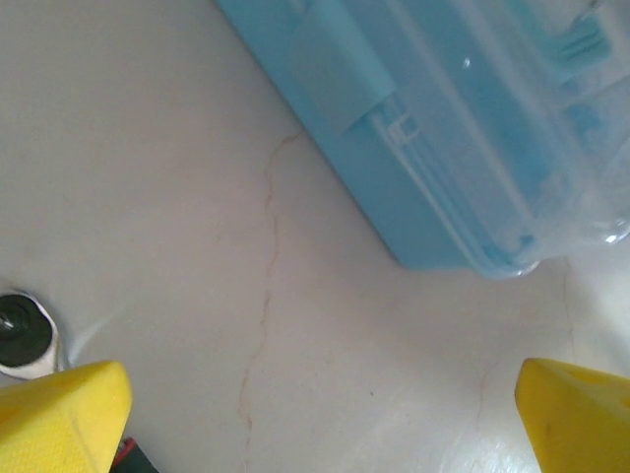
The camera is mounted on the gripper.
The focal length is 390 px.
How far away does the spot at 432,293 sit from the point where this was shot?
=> around 0.259 m
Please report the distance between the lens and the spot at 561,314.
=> around 0.311 m
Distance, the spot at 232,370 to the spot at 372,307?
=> around 0.091 m
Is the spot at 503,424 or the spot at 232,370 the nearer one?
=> the spot at 232,370
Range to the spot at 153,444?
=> around 0.180 m
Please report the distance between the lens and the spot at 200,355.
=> around 0.195 m
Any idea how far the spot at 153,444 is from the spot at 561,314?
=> around 0.307 m
